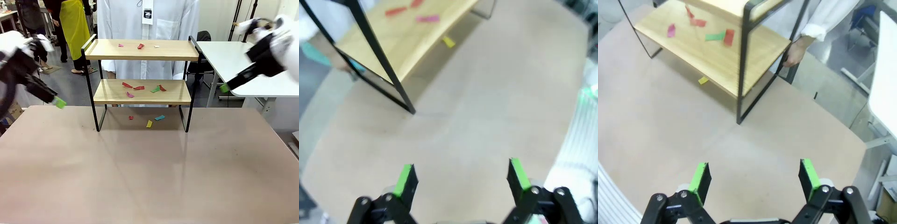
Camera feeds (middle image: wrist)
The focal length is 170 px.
Pixel (x=373, y=15): more than 50 cm from the lens or not? Answer: No.
Farther one, the shelf at pixel (x=415, y=42) or pixel (x=345, y=128)? Answer: Pixel (x=345, y=128).
Straight-line distance, pixel (x=483, y=166) to the shelf at pixel (x=415, y=42) (centimetres)? Answer: About 31.2 cm.
